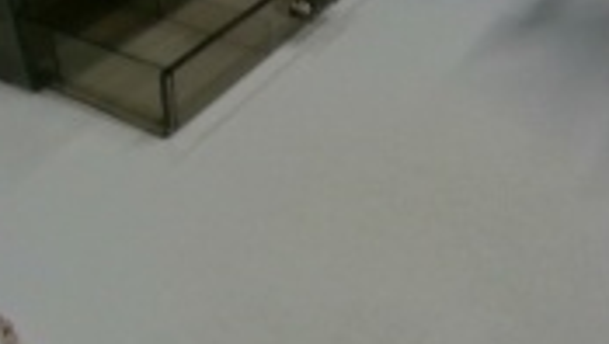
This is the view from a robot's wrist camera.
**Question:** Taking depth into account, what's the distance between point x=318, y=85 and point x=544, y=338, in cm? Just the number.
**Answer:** 16.1

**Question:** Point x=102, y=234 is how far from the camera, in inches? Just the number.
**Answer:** 10.5

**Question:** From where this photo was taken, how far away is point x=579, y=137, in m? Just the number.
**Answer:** 0.319

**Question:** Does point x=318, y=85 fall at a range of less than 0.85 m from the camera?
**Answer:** Yep.

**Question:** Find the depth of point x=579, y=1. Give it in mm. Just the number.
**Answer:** 415

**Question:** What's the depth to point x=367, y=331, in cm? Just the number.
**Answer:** 23.3

